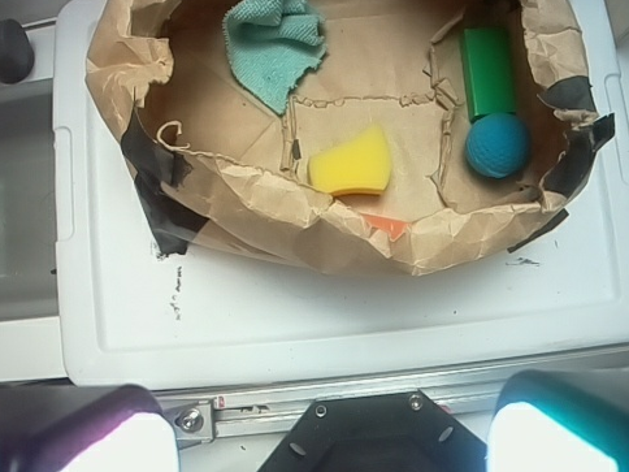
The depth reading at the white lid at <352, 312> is 29.6 cm.
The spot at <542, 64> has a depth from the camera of 20.6 cm.
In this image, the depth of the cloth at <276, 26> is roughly 30.1 cm.
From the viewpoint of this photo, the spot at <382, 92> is 31.0 cm away.
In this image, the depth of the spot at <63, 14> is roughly 34.1 cm.
